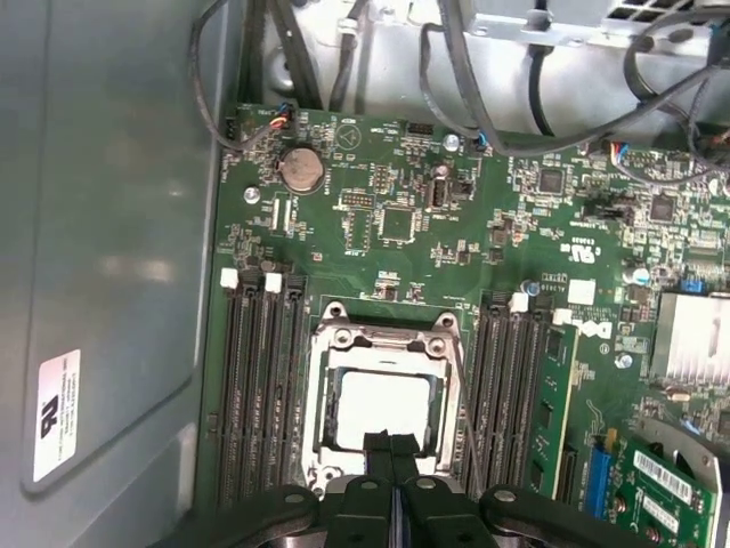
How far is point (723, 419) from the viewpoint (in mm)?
237

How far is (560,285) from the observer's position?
0.23 meters

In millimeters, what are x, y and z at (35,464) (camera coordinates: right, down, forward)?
(-82, 46, 111)

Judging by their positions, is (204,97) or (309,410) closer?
(204,97)

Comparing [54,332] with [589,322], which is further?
[589,322]

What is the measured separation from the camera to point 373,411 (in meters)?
0.22

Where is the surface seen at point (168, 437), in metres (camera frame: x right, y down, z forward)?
(-0.086, 0.069, 0.196)

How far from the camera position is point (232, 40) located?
0.22 metres

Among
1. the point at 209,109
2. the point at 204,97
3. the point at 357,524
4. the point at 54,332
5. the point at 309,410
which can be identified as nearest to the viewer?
the point at 357,524

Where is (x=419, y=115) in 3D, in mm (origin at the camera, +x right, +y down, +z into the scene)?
(29, -86, 237)

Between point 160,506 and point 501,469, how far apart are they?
0.17 metres

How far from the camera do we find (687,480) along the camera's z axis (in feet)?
0.58

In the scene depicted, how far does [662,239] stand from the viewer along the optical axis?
230 mm

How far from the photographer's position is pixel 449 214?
227 mm

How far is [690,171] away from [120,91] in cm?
25.8

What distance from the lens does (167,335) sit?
0.19 metres

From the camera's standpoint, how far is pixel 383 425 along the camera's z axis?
0.22m

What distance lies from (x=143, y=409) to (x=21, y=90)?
117 mm

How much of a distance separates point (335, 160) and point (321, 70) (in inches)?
2.12

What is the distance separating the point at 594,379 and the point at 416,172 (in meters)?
0.14

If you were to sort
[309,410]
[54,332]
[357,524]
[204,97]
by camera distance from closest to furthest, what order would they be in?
[357,524] → [54,332] → [204,97] → [309,410]

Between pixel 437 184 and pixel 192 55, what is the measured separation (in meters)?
0.12

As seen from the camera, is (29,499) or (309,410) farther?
(309,410)
